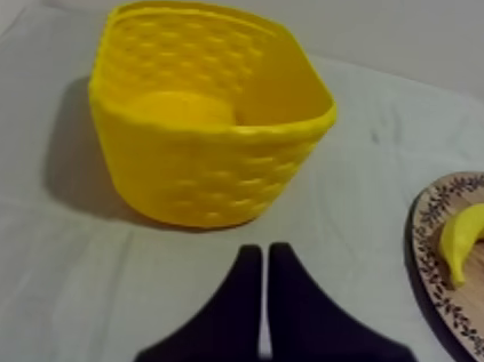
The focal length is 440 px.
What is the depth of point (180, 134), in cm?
28.3
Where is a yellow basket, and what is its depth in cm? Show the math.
Location: (204, 166)
Endpoints: (89, 88), (314, 144)
Size in the image = √((314 - 89)² + (144 - 88)²) = 232 px
Real size ≈ 16.9 cm
Distance = focal length × real size / size in the image = 440 × 16.9 / 232 = 32.1 cm
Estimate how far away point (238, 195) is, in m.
0.341
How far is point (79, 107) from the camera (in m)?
0.458
